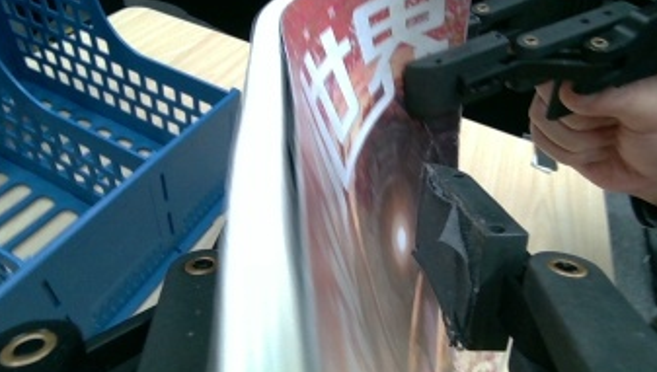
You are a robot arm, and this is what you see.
Query: Measure how far pixel (244, 6) and pixel (505, 102) are from each other. Answer in inches.
Result: The distance from pixel (244, 6) to pixel (505, 102) is 38.2 in.
Query: how much farther is pixel (102, 156) compared to pixel (570, 57)
Answer in inches.
Result: Behind pixel (570, 57), at a greater camera distance, sits pixel (102, 156), by 4.2 in.
Query: From where this photo was taken, how far away is pixel (244, 6), in inches?
Result: The picture puts pixel (244, 6) at a depth of 58.8 in.
Query: is pixel (568, 24) nearer to camera compared to pixel (505, 102)
Result: Yes
